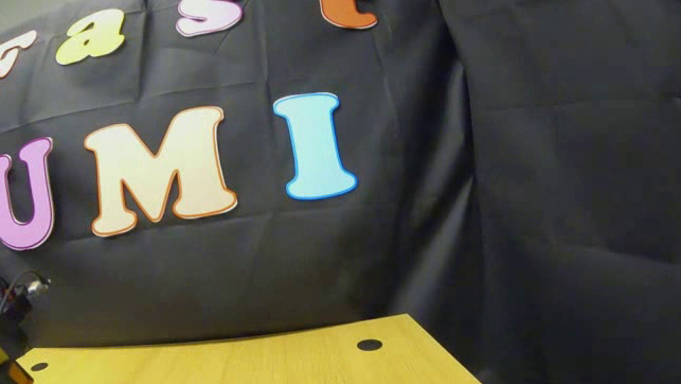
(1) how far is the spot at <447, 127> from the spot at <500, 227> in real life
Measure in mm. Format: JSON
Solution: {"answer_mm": 355}
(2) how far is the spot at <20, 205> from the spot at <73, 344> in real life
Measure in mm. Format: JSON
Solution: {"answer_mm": 457}
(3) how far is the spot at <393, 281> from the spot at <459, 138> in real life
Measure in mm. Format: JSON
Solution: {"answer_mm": 508}
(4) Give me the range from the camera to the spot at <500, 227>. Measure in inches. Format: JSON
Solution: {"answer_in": 34.2}
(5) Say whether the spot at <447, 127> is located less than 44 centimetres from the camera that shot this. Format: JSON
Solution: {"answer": false}
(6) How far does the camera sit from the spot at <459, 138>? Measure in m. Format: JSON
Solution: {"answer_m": 0.963}
